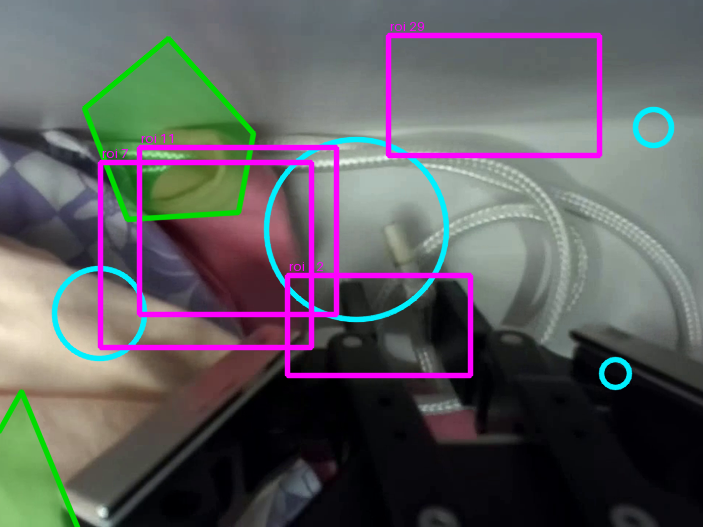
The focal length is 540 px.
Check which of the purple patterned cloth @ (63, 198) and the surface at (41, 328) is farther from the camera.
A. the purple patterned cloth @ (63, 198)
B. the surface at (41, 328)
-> A
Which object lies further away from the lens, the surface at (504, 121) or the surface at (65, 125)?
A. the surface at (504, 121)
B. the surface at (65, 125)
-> A
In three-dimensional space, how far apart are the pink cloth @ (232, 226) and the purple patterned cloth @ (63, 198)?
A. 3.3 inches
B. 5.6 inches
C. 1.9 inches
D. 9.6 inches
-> C
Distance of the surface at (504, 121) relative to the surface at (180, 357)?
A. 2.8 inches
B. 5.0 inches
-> B
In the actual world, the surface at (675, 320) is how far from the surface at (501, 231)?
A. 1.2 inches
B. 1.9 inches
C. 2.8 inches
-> C
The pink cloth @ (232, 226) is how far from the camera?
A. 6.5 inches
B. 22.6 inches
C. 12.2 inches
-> A
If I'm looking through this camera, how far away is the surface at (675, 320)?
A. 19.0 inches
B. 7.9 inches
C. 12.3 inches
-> B
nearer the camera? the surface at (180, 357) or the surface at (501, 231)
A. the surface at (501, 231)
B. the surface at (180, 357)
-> B
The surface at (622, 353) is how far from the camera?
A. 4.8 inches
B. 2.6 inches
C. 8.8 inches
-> A
